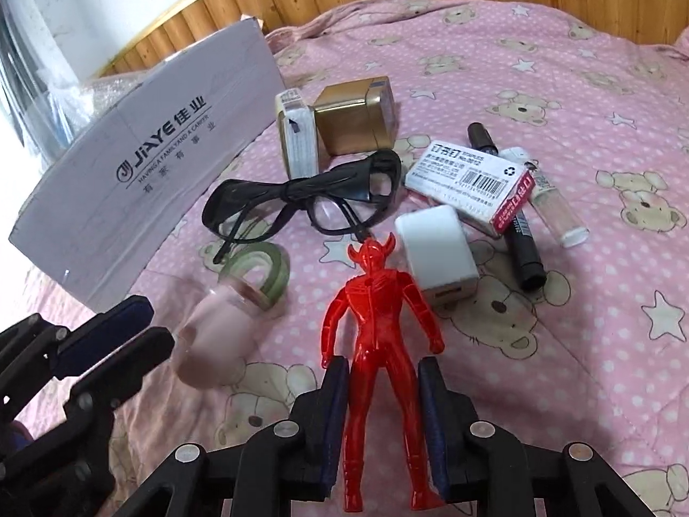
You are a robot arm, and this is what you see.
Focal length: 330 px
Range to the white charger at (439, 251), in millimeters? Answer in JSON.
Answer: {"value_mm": 148}
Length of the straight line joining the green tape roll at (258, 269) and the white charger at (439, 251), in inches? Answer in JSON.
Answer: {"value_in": 4.4}
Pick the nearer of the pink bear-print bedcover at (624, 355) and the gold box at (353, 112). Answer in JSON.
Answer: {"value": "pink bear-print bedcover"}
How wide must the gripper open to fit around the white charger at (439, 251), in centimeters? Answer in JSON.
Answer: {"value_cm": 3.0}
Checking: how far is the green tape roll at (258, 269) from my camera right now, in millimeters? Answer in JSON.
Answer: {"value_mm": 194}
